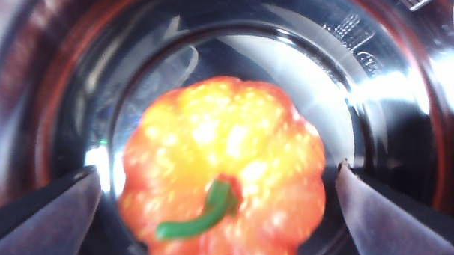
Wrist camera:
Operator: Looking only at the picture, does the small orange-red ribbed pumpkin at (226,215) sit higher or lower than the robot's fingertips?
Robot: lower
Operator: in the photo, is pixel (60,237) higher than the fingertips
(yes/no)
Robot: no
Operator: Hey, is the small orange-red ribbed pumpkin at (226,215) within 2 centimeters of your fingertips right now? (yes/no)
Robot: no
